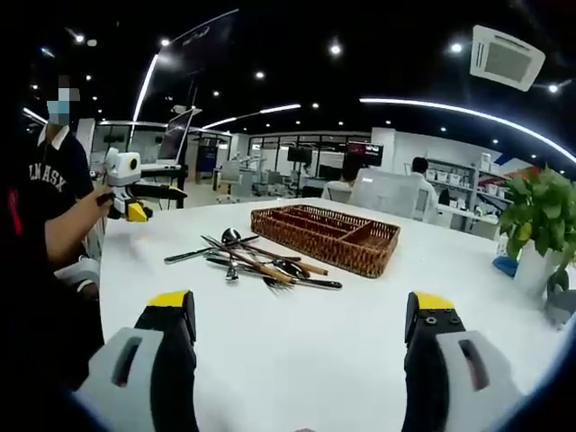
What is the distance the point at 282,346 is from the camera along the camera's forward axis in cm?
15.6

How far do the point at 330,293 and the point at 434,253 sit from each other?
1.353 ft

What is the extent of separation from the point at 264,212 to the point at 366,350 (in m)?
0.421

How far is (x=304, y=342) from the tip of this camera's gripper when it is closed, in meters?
0.095

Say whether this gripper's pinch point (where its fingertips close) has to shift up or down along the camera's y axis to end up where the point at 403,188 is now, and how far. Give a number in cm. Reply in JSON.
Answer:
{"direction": "up", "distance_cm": 18.2}

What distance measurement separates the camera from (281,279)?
277 mm

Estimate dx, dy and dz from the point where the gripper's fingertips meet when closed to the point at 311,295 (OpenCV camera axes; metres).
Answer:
(0.009, 0.071, 0.128)

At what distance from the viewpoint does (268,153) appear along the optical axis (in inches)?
214.50

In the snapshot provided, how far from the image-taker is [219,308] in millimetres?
196

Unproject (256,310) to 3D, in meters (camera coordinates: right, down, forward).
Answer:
(-0.052, 0.126, 0.209)

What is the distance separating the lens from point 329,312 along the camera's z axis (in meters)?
0.220

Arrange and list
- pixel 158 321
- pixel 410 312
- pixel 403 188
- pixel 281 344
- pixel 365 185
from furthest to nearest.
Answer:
pixel 365 185 → pixel 403 188 → pixel 281 344 → pixel 410 312 → pixel 158 321

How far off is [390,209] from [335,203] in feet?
1.151

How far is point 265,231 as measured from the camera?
0.460 m

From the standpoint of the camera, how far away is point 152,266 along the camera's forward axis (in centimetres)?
23.5

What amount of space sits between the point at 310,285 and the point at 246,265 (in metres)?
0.114

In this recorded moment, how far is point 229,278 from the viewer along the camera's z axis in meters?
0.259

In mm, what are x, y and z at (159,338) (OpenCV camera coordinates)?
(-58, 54, 49)

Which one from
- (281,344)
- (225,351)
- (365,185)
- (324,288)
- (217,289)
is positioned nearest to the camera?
(225,351)

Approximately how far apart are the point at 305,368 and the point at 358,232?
14.41 inches

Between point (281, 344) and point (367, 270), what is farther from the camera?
point (367, 270)

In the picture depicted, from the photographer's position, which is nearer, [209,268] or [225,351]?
[225,351]

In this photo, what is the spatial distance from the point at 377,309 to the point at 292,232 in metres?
0.238

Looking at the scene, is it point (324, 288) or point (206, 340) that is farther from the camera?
point (324, 288)

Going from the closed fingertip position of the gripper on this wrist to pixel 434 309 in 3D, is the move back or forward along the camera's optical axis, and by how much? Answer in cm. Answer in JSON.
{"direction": "back", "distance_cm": 5.6}

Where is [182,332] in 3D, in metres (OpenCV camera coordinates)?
(-0.055, 0.059, 0.063)

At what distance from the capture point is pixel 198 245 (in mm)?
353
